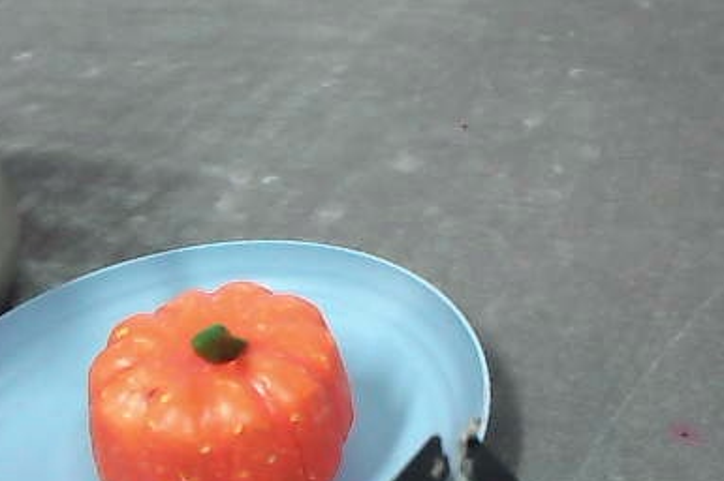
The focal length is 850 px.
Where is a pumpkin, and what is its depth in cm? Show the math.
Position in the image: (219, 391)
Edges: (89, 414), (350, 398)
Size in the image = sqrt((350 - 89)^2 + (414 - 398)^2) = 261 px
Physical size: about 7.5 cm
Depth = focal length * physical size / size in the image = 850 * 7.5 / 261 = 24.4 cm
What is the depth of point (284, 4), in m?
0.72
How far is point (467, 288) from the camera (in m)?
0.37
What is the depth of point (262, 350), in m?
0.25
